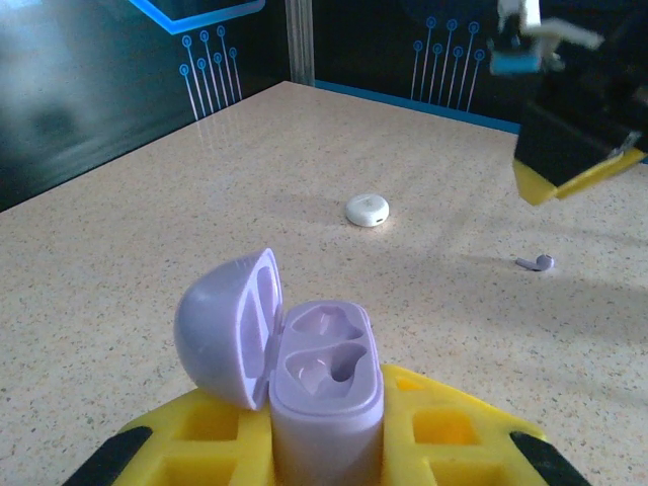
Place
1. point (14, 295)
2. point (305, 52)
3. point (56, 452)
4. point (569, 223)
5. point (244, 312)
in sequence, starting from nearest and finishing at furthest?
point (244, 312) → point (56, 452) → point (14, 295) → point (569, 223) → point (305, 52)

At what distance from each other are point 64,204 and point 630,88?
58.3 cm

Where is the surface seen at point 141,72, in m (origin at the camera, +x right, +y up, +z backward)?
(-0.273, 0.254, -0.585)

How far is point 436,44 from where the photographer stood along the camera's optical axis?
2.209 feet

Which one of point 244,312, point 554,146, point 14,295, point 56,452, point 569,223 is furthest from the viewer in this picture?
point 569,223

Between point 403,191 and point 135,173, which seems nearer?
point 403,191

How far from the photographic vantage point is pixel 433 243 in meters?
0.428

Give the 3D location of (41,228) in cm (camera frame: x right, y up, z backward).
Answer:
(-34.0, 1.7, -46.8)

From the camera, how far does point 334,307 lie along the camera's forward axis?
0.310 ft

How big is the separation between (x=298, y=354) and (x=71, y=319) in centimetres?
36.9

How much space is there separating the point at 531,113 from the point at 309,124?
0.460 metres

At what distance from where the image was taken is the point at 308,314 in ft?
0.301

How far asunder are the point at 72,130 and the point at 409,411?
618 millimetres

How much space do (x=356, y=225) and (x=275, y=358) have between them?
15.09 inches

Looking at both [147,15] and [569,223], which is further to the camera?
[147,15]

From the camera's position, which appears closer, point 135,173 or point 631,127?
point 631,127

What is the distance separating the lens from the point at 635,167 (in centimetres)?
53.3

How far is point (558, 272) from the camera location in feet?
1.271

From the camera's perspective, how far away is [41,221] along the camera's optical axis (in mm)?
479

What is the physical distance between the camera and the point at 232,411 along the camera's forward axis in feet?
0.223

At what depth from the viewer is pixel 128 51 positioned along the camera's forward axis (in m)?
0.558

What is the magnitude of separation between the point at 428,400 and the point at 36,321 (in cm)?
40.9

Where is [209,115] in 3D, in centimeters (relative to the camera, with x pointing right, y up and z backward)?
(-20.7, 22.8, -70.7)
